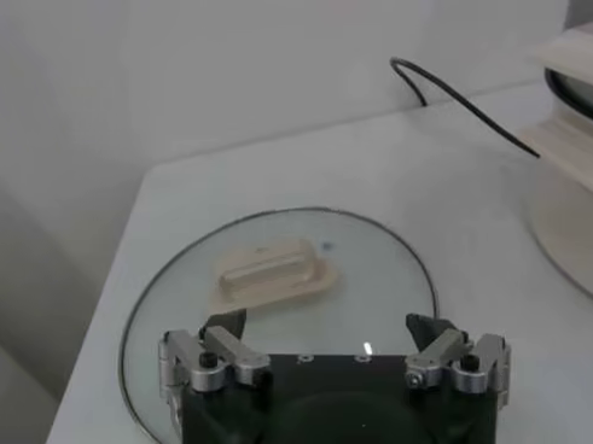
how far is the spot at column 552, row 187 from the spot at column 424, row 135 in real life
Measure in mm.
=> 258
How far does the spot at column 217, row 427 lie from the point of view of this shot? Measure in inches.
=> 5.2
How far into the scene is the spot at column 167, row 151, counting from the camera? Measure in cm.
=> 62.9
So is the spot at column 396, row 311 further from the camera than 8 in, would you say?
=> Yes
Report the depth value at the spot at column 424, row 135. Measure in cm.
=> 56.6
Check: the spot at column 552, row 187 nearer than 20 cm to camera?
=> No
